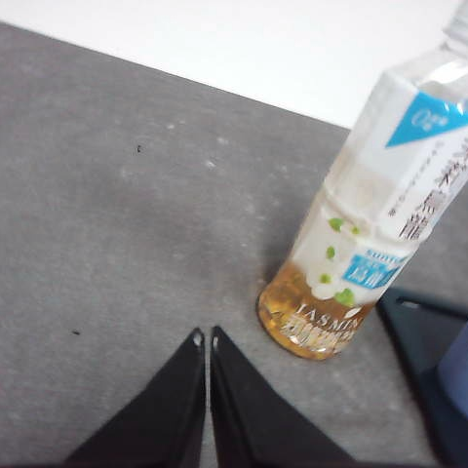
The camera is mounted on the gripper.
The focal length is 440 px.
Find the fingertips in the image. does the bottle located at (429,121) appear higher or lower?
Higher.
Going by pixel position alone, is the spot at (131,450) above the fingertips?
No.
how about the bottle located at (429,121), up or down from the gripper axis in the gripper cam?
Up.
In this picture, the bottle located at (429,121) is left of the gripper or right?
Right.
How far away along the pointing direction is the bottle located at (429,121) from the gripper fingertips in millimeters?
About 99 millimeters.
